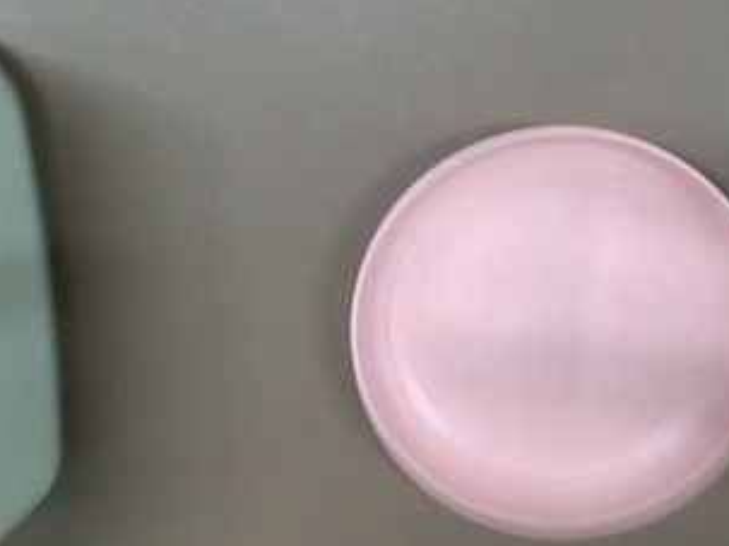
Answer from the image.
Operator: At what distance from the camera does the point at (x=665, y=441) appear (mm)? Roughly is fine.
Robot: 448 mm
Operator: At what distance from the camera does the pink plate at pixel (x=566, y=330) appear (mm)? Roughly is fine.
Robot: 451 mm
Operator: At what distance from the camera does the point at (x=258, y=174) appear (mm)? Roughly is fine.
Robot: 456 mm
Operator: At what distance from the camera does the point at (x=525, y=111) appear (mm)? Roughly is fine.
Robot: 430 mm
